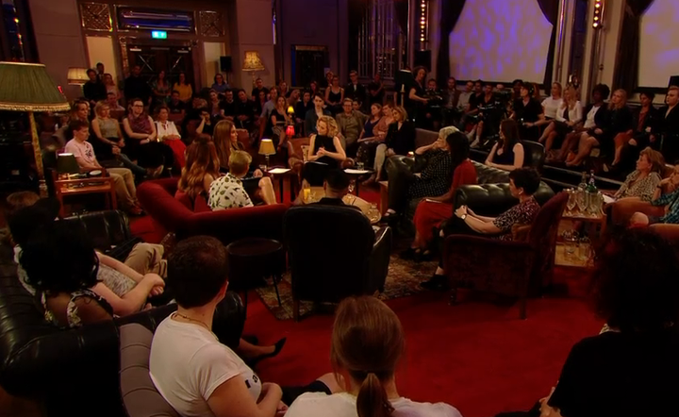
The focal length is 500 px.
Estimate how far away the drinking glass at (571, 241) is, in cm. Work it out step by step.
Opposite edges: (566, 230), (574, 253)
Physical size ≈ 22.1 cm
Size in pixels = √((574 - 566)² + (253 - 230)²) = 24 px
Depth = focal length · physical size / size in pixels = 500 · 22.1 / 24 = 460.4 cm
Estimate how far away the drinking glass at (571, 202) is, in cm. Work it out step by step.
Opposite edges: (574, 188), (569, 216)
Physical size ≈ 25.3 cm
Size in pixels = √((574 - 569)² + (216 - 188)²) = 28 px
Depth = focal length · physical size / size in pixels = 500 · 25.3 / 28 = 451.8 cm
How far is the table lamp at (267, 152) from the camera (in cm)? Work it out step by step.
Opposite edges: (260, 141), (269, 167)
Physical size ≈ 31.3 cm
Size in pixels = √((269 - 260)² + (167 - 141)²) = 28 px
Depth = focal length · physical size / size in pixels = 500 · 31.3 / 28 = 558.9 cm
